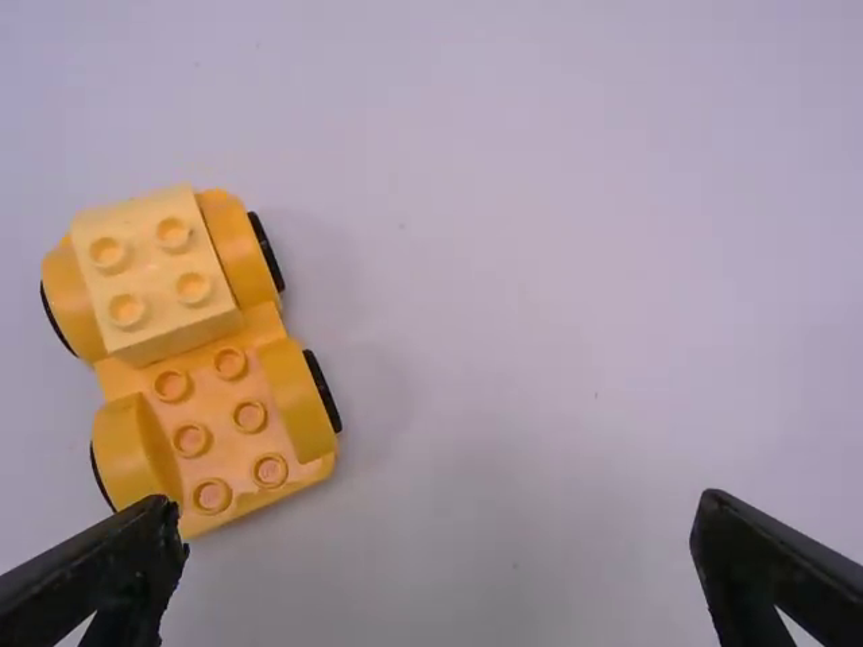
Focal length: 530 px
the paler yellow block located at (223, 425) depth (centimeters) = 14.2
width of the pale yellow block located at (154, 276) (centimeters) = 3.1
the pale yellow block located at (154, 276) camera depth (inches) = 5.2
